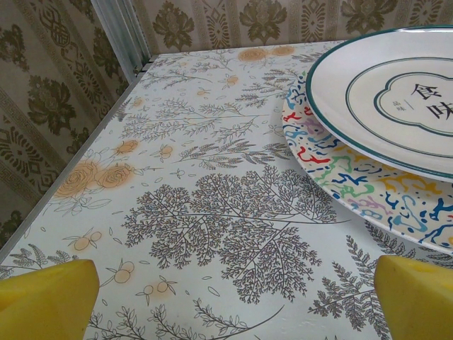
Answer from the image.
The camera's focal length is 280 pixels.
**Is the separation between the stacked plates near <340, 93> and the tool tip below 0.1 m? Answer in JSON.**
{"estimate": false}

